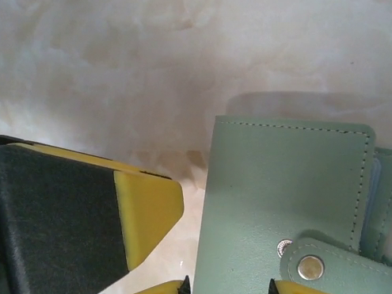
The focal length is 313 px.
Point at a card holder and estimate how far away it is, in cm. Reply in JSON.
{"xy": [283, 223], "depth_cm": 12.7}
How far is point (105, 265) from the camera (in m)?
0.102
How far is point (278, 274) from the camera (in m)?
0.130
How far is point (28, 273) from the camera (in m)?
0.089
